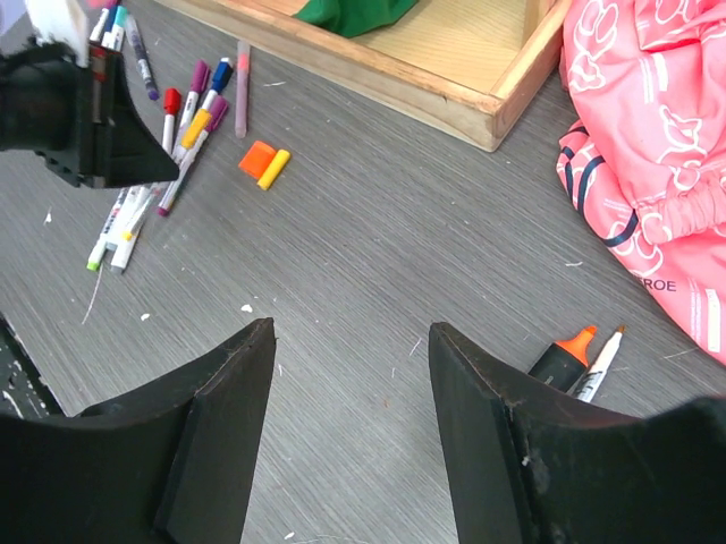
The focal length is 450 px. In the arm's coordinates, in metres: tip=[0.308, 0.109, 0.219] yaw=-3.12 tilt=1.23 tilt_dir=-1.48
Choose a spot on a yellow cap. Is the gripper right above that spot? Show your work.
Yellow cap: at (202, 118)
Spot straight below the gripper: (412, 390)
Gap right in the picture: about -0.202 m
Gap up in the picture: about 0.277 m
Picture right, in the arm's axes = (cos(yaw), sin(yaw)) = (cos(-3.12), sin(-3.12)) = (-1.000, -0.022)
Picture up, in the arm's axes = (-sin(yaw), cos(yaw)) = (0.022, -1.000)
Move = gap right * picture right + gap up * picture up = -0.202 * (-1.000, -0.022) + 0.277 * (0.022, -1.000) = (0.208, -0.273) m
Target = tip + move = (0.308, 0.109) + (0.208, -0.273) = (0.516, -0.164) m
Distance to move = sqrt(0.208^2 + (-0.273)^2) = 0.343 m
Lined up (within 0.02 m)? 0.343 >= 0.02, so no
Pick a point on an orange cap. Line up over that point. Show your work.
Orange cap: at (575, 346)
Spot straight below the gripper: (412, 390)
Gap right in the picture: about 0.117 m
Gap up in the picture: about 0.024 m
Picture right, in the arm's axes = (cos(yaw), sin(yaw)) = (cos(-3.12), sin(-3.12)) = (-1.000, -0.022)
Picture up, in the arm's axes = (-sin(yaw), cos(yaw)) = (0.022, -1.000)
Move = gap right * picture right + gap up * picture up = 0.117 * (-1.000, -0.022) + 0.024 * (0.022, -1.000) = (-0.116, -0.027) m
Target = tip + move = (0.308, 0.109) + (-0.116, -0.027) = (0.192, 0.082) m
Distance to move = sqrt((-0.116)^2 + (-0.027)^2) = 0.119 m
Lined up before the move (within 0.02 m)? 0.119 >= 0.02, so no
